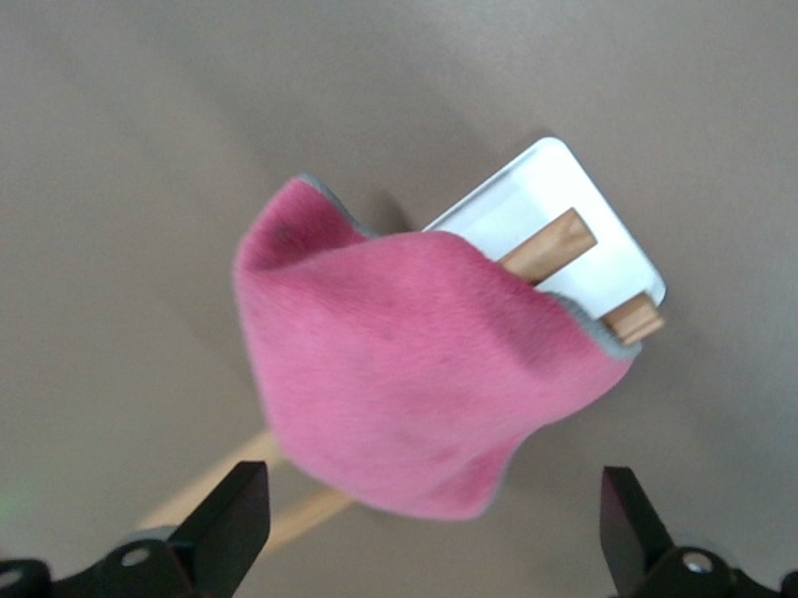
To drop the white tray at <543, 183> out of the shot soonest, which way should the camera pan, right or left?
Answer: left
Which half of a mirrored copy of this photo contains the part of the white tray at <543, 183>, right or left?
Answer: left
